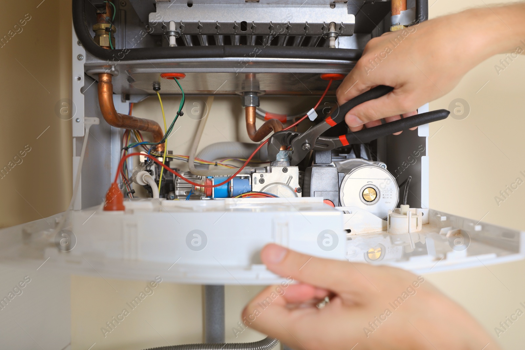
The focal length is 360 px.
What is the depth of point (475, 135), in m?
0.542
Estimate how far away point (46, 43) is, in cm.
49.3
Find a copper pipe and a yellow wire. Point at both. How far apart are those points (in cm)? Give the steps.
Copper pipe: at (124, 118), depth ≈ 42.2 cm
Yellow wire: at (165, 142), depth ≈ 45.1 cm
Offset across the image ≈ 4.8 cm
Depth offset = 45.1 - 42.2 = 2.9 cm
Straight-line distance = sqrt(offset across the image^2 + depth offset^2) = sqrt(4.8^2 + 2.9^2) = 5.6 cm
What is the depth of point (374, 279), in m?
0.243
